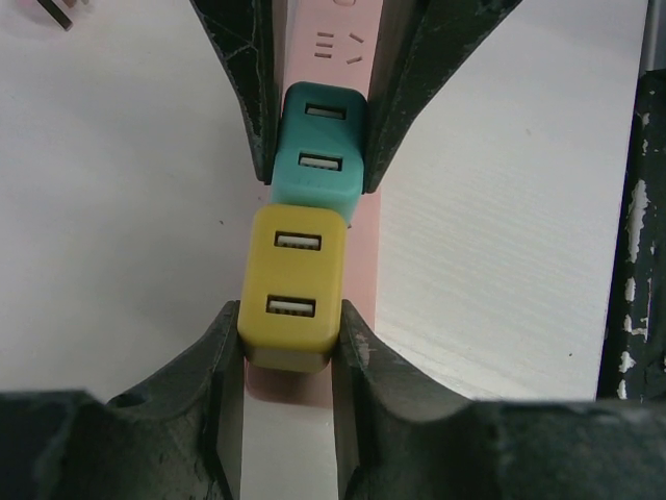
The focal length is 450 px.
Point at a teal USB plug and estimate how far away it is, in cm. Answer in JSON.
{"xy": [318, 158], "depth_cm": 12.6}
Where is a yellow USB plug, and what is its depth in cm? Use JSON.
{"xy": [291, 292], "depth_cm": 11.2}
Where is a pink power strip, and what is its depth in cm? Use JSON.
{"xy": [334, 28], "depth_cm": 20.4}
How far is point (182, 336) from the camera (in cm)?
17.6
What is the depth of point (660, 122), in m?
0.237
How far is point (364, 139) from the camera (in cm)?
12.8
